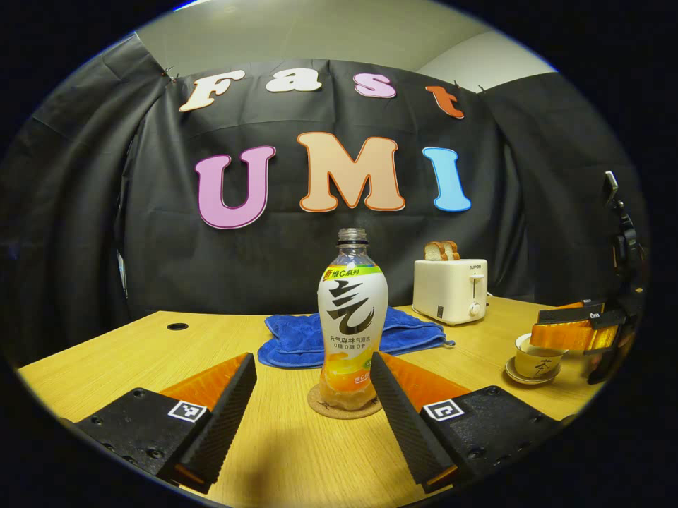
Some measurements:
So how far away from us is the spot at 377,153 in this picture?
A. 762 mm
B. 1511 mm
A
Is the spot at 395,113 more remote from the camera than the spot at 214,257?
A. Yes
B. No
A
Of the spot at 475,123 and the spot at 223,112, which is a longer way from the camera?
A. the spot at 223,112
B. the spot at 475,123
B
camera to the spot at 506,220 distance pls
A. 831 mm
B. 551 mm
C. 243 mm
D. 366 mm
A
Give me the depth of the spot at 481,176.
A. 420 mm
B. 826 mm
B
